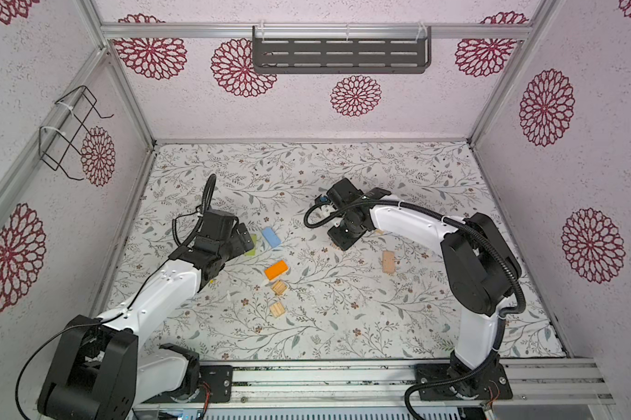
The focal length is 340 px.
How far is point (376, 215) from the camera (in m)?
0.664
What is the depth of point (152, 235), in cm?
99.9
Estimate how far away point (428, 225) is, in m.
0.567
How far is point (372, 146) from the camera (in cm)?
123.2
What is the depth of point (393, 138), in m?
1.276
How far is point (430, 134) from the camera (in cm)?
127.4
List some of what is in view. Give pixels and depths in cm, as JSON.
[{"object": "natural wood block", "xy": [279, 287], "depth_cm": 88.4}, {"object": "orange wood block", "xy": [272, 272], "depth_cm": 92.2}, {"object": "grooved natural block", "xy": [277, 309], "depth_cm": 85.1}, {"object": "blue wood block", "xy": [272, 238], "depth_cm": 98.3}, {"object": "long natural wood block", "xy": [388, 256], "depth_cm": 94.8}]
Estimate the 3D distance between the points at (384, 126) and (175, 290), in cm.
94.7
